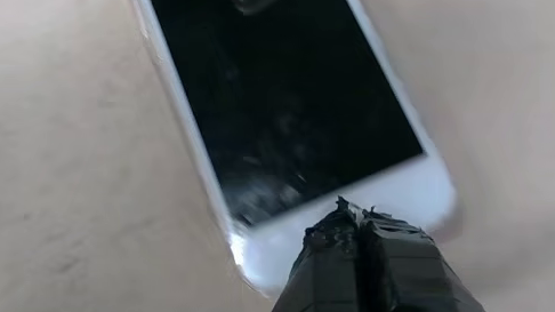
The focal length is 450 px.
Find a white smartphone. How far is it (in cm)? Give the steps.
Pixel: (297, 116)
Edge pixels: (178, 115), (376, 32)
Apparent span = √((376 - 178)² + (115 - 32)²) = 215 px
Actual span ≈ 5.8 cm
Distance from the camera = focal length · actual span / apparent span = 450 · 5.8 / 215 = 12.1 cm
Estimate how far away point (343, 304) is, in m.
0.064
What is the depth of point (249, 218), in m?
0.114
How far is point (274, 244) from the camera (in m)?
0.112
